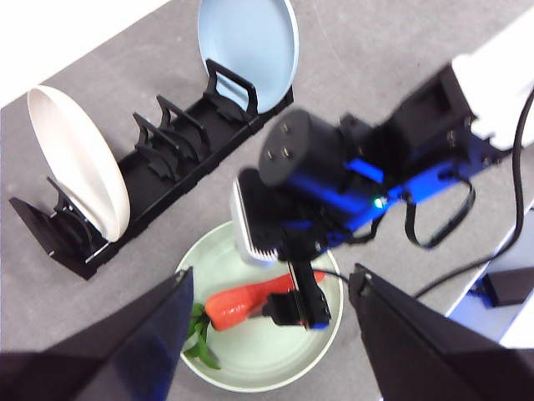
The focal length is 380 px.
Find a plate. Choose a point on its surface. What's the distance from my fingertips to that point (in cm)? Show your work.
Where the fingertips would meet: at (272, 277), depth ~ 13.3 cm
Plate: at (80, 159), depth ~ 50.6 cm
Forward = object depth - fingertip depth = 50.6 - 13.3 = 37.3 cm
Right of the fingertips ~ -25.5 cm
Down from the fingertips ~ -8.3 cm
Distance = sqrt(forward**2 + right**2 + down**2) = sqrt(37.3**2 + (-25.5)**2 + (-8.3)**2) = 45.9 cm
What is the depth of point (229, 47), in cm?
59.9
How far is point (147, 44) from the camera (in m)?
0.758
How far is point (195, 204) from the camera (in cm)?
54.3
